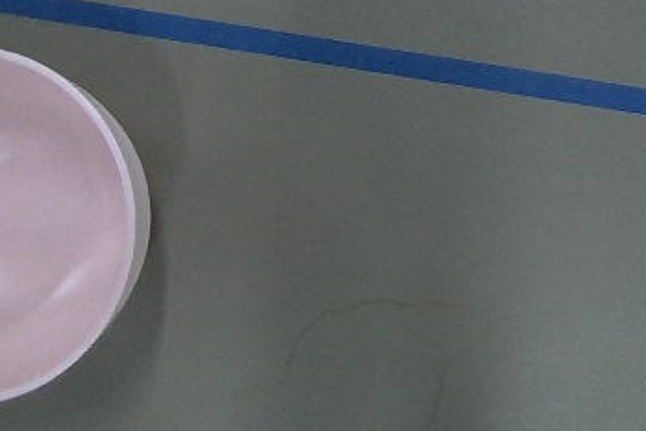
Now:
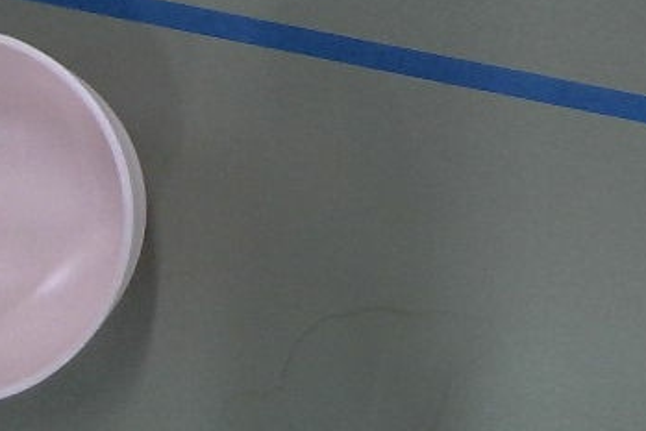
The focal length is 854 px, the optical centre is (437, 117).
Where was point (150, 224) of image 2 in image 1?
[158, 228]
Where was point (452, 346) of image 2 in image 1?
[450, 336]
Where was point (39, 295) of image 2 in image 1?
[55, 298]
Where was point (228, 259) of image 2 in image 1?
[233, 259]
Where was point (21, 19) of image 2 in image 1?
[30, 37]
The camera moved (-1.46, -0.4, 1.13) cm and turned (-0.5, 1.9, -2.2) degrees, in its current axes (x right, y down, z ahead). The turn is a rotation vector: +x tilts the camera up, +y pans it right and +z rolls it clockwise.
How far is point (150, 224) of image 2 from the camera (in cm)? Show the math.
Match in image 1: (158, 228)
Lens distortion: small
Corrected for the turn = (158, 228) rotated by (0.5, -1.9, 2.2) degrees = (123, 210)
Disparity in x = 123 − 150 = -27 px
Pixels from centre = 123 − 437 = -314 px
Depth = (focal length × move right − pixels from centre × move ahead) ÷ disparity = (854 × (-1.46) − (-314) × 1.13) ÷ (-27) = (-1246.84 − (-354.82)) ÷ (-27) = -892.02 ÷ (-27) = 33.0 cm
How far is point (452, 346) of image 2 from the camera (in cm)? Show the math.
Match in image 1: (450, 336)
Lens distortion: small
Corrected for the turn = (450, 336) rotated by (0.5, -1.9, 2.2) degrees = (413, 328)
Disparity in x = 413 − 452 = -39 px
Pixels from centre = 413 − 437 = -24 px
Depth = (focal length × move right − pixels from centre × move ahead) ÷ disparity = (854 × (-1.46) − (-24) × 1.13) ÷ (-39) = (-1246.84 − (-27.12)) ÷ (-39) = -1219.72 ÷ (-39) = 31.3 cm
